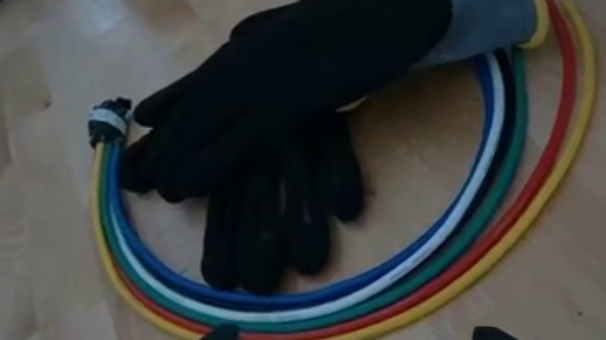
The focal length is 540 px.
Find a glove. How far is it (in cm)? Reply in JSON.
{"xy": [296, 186], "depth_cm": 26.1}
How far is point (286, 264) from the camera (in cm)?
25.2
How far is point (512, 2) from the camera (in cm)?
24.5
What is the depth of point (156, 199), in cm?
31.1
